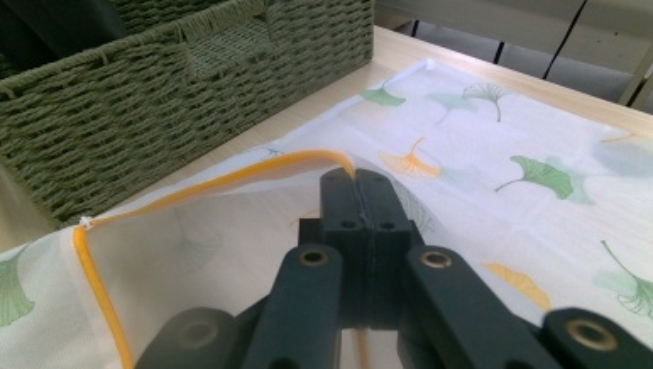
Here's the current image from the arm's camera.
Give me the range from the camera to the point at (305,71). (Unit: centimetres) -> 38.7 centimetres
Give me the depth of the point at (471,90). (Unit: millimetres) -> 401 millimetres
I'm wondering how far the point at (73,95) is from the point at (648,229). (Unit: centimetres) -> 41.2 centimetres
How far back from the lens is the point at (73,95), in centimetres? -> 24.4 centimetres
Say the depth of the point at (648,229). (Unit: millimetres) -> 264 millimetres
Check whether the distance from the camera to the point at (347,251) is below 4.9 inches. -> Yep
